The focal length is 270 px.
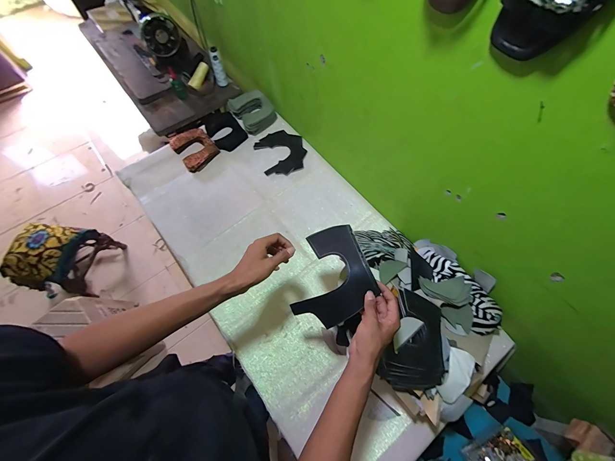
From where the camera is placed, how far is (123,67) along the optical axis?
116.5cm

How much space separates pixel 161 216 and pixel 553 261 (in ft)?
3.300

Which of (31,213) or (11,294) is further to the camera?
(31,213)

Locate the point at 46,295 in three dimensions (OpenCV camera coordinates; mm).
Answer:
(-1398, 349, 1435)

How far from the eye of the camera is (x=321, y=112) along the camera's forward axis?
81.8 centimetres

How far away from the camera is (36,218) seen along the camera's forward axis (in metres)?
1.622

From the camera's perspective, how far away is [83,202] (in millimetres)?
1709

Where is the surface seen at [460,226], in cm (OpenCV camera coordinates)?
(36.2, -1.0, 63.3)

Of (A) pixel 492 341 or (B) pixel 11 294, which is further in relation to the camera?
(B) pixel 11 294

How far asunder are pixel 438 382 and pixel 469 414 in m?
0.356

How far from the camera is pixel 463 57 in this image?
41.9 cm

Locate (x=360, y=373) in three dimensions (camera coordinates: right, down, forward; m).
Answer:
(0.084, 0.227, 0.424)

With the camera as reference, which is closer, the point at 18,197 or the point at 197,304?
the point at 197,304

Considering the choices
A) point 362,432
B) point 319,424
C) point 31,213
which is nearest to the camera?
point 319,424

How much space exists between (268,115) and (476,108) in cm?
74.3

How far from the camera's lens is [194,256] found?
81.8 centimetres

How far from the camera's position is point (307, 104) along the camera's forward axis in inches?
34.32

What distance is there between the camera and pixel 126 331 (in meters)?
0.381

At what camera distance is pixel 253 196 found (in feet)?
3.011

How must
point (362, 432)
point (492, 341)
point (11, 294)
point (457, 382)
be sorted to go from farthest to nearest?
point (11, 294) > point (492, 341) > point (362, 432) > point (457, 382)

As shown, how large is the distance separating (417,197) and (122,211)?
1748 mm

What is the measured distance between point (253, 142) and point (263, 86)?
26.4 centimetres

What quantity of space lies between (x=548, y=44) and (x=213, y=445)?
0.614m
